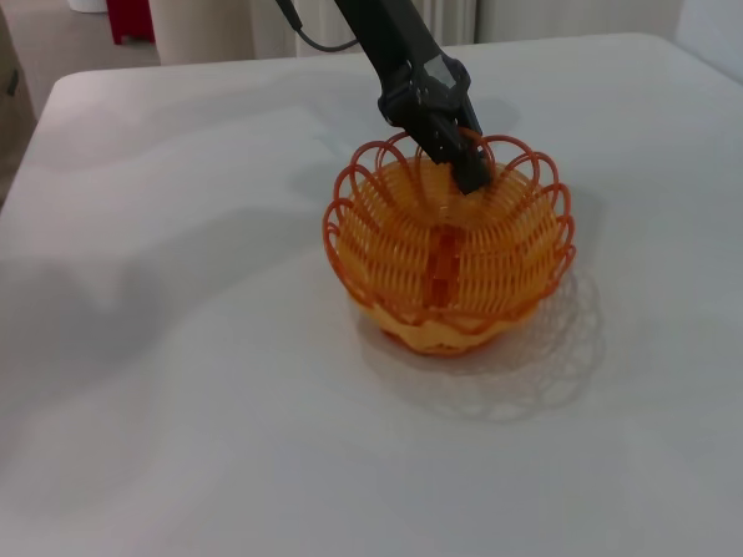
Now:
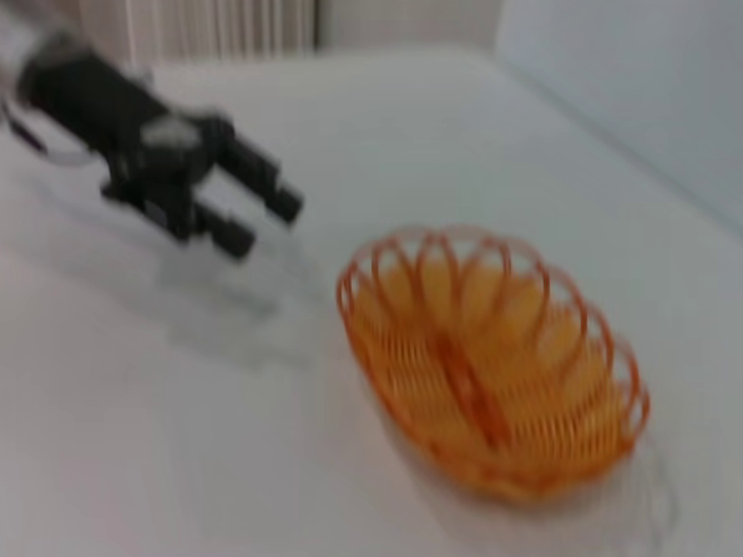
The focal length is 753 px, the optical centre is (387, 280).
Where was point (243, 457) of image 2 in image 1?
[420, 409]
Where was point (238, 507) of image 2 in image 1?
[416, 454]
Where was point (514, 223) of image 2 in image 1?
[705, 204]
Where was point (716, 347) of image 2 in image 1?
out of view
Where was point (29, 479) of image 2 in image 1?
[216, 411]
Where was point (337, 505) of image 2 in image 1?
[518, 462]
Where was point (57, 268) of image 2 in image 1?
[243, 232]
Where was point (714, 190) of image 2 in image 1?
out of view
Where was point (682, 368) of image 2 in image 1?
out of view
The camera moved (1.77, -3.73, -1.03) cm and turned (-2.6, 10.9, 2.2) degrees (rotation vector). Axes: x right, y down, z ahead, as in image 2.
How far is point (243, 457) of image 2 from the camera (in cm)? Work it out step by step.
In image 1: (420, 409)
Lens distortion: small
Without the rotation = (420, 409) rotated by (2.6, -10.9, -2.2) degrees = (281, 376)
Parallax in y = 376 − 457 = -81 px
Pixels from centre = 376 − 280 = 96 px
Depth = (focal length × move down − pixels from centre × move ahead) / parallax = (753 × (-3.73) − 96 × (-1.03)) / (-81) = (-2808.69 − (-98.88)) / (-81) = -2709.81 / (-81) = 33.5 cm
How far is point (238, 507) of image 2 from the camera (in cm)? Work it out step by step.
In image 1: (416, 454)
Lens distortion: small
Without the rotation = (416, 454) rotated by (2.6, -10.9, -2.2) degrees = (278, 421)
Parallax in y = 421 − 507 = -86 px
Pixels from centre = 421 − 280 = 141 px
Depth = (focal length × move down − pixels from centre × move ahead) / parallax = (753 × (-3.73) − 141 × (-1.03)) / (-86) = (-2808.69 − (-145.23)) / (-86) = -2663.46 / (-86) = 31.0 cm
